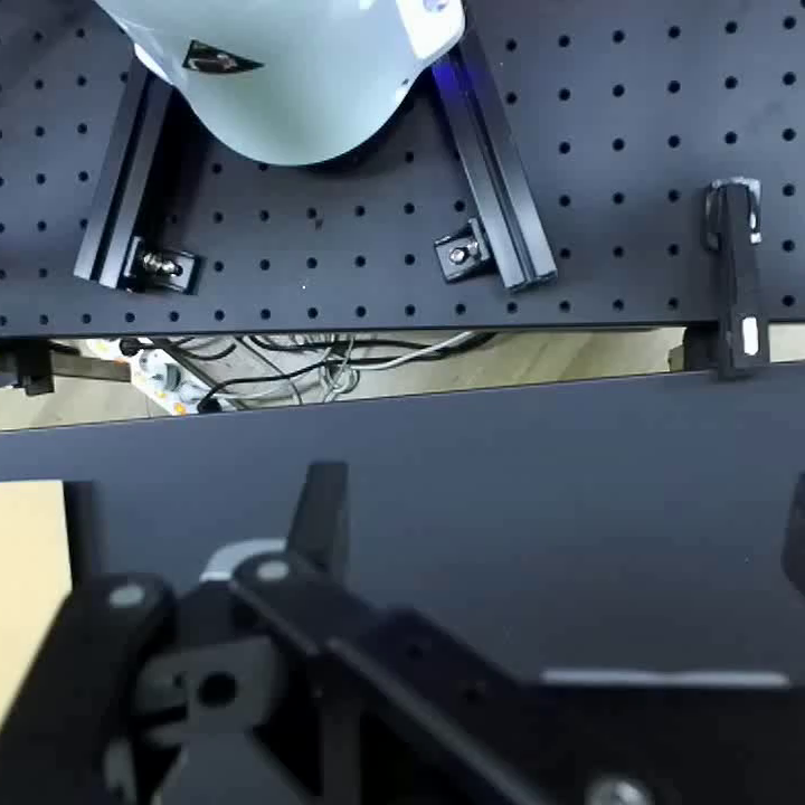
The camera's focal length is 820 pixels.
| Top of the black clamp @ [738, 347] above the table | 3 cm |
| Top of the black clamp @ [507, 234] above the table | 2 cm |
